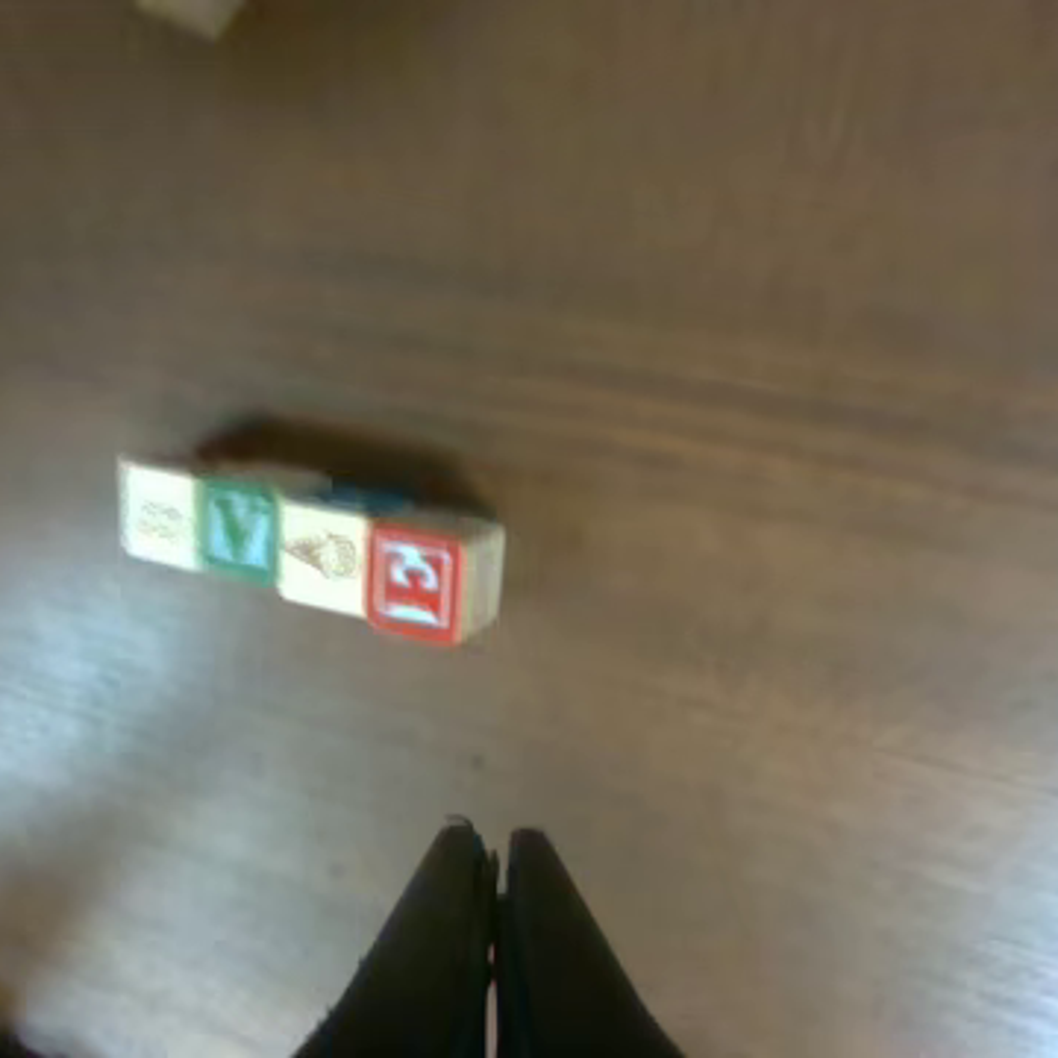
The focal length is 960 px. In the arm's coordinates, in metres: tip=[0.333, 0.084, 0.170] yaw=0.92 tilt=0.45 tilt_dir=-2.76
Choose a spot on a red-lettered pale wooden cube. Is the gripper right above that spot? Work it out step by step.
Red-lettered pale wooden cube: at (433, 548)
Going straight down, the gripper lands at: (747, 533)
Gap right in the image ≈ -0.078 m
Gap up in the image ≈ -0.004 m
Image right, in the arm's axes = (cos(yaw), sin(yaw)) = (cos(0.92), sin(0.92)) = (0.606, 0.796)
Image up, in the arm's axes = (-sin(yaw), cos(yaw)) = (-0.796, 0.606)
Move = gap right * image right + gap up * image up = -0.078 * (0.606, 0.796) + (-0.004) * (-0.796, 0.606) = (-0.044, -0.065) m
New position = tip + move = (0.333, 0.084) + (-0.044, -0.065) = (0.289, 0.019) m
Distance to move = sqrt((-0.044)^2 + (-0.065)^2) = 0.078 m
Lined up (within 0.02 m)? 0.078 >= 0.02, so no
